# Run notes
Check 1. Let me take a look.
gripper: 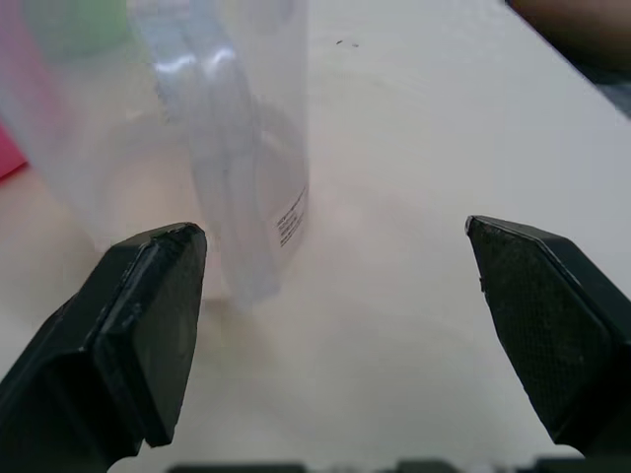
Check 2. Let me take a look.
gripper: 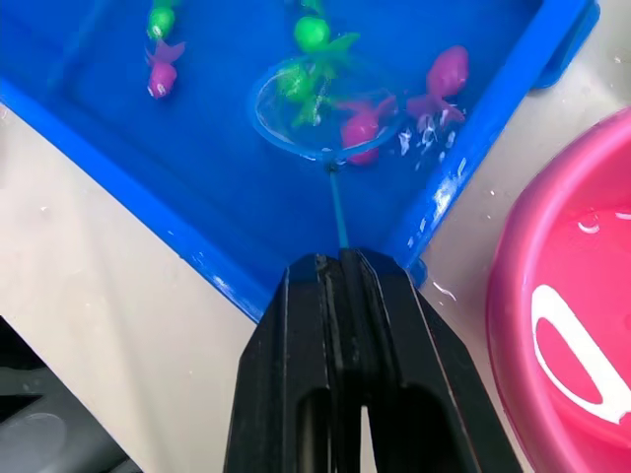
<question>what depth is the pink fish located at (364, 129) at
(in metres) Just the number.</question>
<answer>0.172</answer>
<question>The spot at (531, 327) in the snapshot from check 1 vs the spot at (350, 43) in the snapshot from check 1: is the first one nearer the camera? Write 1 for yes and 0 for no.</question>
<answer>1</answer>
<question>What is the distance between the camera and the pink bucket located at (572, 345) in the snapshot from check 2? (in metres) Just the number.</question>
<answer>0.149</answer>
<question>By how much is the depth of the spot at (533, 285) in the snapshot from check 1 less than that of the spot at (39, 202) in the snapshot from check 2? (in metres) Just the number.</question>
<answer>0.205</answer>
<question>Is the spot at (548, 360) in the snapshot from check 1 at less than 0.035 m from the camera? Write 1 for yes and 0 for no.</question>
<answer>0</answer>
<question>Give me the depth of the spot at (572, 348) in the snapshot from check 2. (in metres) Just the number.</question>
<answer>0.149</answer>
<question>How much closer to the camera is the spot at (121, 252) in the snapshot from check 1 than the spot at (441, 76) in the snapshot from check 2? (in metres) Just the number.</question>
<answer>0.104</answer>
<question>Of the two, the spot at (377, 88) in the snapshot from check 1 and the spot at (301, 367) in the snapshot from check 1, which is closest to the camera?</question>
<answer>spot at (301, 367) in the snapshot from check 1</answer>
